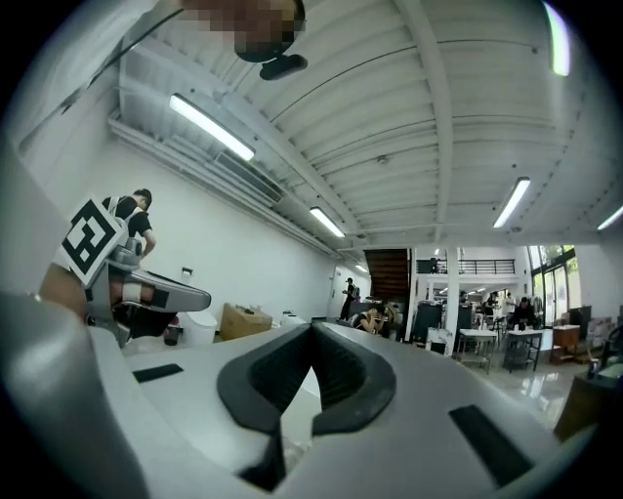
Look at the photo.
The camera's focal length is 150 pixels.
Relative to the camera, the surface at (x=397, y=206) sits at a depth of 7.6 feet.
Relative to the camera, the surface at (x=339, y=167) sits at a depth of 6.1 feet.
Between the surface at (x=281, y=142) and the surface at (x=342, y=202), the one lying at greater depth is the surface at (x=342, y=202).
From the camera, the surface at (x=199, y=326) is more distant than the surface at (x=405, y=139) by 0.7 feet.
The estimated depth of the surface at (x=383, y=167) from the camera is 5.5 feet.
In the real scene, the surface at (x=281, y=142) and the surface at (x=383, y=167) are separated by 4.3 feet, point to point.
